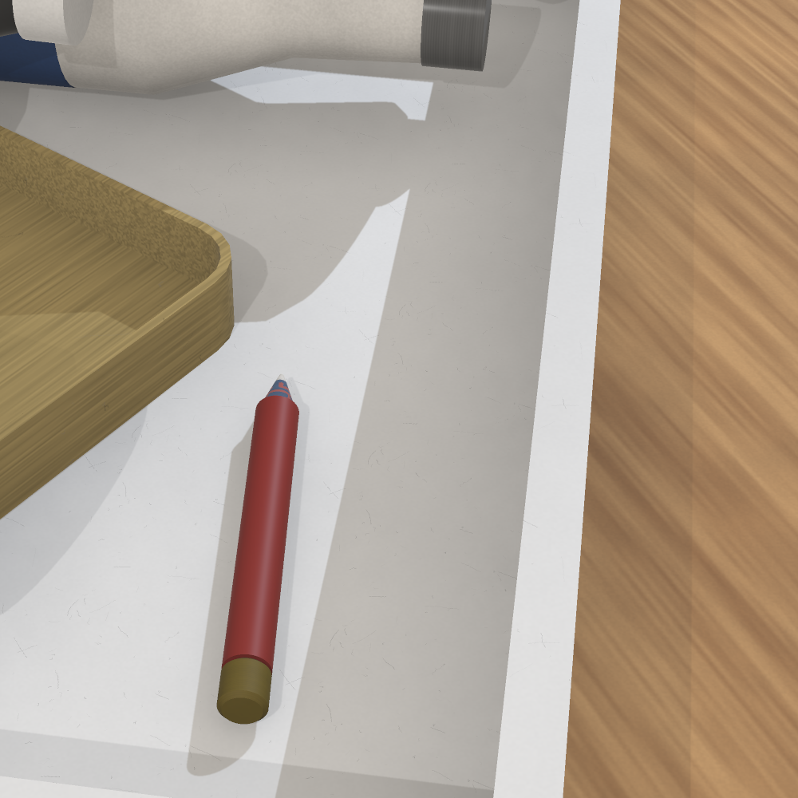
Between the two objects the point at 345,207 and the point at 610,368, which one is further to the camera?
the point at 345,207

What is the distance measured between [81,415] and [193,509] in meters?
0.033

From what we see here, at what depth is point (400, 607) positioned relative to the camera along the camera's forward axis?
0.365 metres

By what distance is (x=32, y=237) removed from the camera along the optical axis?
45.4cm

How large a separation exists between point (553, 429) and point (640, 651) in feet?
0.265

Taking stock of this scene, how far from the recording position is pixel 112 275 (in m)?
0.442

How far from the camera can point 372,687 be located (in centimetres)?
34.9

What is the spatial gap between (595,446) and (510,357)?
0.034 metres

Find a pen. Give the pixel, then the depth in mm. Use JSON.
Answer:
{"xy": [259, 560], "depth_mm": 361}

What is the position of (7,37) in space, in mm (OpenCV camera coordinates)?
(-107, -99, 481)

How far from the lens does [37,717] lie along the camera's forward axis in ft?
1.120

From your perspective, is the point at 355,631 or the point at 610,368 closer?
the point at 355,631

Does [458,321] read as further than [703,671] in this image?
Yes

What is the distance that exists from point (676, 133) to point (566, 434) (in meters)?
0.232

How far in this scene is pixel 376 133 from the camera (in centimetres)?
50.0

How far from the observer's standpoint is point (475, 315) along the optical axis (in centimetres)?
43.9

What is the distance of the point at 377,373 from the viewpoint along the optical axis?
1.383ft

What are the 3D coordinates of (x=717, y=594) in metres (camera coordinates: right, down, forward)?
(0.068, 0.042, 0.375)
